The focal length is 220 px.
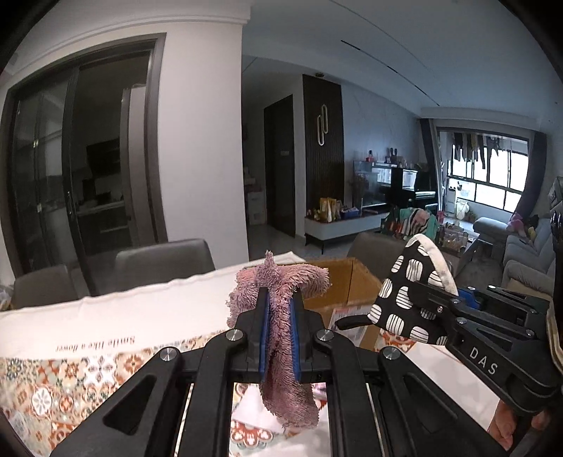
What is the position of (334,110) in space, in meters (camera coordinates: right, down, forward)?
(0.754, -1.758, 2.520)

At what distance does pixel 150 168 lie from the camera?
1166mm

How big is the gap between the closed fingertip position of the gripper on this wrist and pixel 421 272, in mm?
112

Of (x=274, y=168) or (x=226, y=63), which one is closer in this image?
(x=226, y=63)

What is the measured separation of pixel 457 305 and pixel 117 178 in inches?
151.77

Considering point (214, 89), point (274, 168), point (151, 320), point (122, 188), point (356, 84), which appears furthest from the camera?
point (274, 168)

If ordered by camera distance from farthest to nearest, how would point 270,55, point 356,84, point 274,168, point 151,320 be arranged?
point 274,168
point 356,84
point 270,55
point 151,320

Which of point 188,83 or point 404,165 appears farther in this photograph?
point 404,165

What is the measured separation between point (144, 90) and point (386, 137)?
359.2 cm

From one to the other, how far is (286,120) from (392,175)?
2069 mm

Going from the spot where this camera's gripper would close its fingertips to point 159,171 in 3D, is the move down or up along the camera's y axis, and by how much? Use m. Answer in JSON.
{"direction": "up", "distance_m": 0.477}

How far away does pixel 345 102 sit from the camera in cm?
257.1

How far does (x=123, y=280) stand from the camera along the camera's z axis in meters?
0.591

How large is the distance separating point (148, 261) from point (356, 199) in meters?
2.812

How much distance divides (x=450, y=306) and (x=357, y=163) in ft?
10.432

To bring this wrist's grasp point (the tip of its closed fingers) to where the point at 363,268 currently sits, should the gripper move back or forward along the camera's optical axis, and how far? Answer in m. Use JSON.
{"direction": "forward", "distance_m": 0.259}

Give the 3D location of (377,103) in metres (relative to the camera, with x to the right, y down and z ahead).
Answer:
(1.647, -2.278, 2.843)

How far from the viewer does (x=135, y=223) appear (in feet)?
4.575

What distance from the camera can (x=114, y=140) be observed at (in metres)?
2.340

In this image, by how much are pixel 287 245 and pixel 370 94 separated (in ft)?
9.296

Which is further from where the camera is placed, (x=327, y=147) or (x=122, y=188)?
(x=327, y=147)

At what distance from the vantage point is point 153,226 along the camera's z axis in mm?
1332

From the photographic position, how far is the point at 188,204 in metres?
1.353

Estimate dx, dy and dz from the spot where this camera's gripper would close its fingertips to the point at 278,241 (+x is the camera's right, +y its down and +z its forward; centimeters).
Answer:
(-1.2, -0.7, 296.2)

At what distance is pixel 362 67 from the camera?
6.975ft

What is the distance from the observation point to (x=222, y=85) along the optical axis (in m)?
1.198

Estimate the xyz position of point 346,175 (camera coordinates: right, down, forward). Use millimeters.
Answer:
(961, -914, 2909)
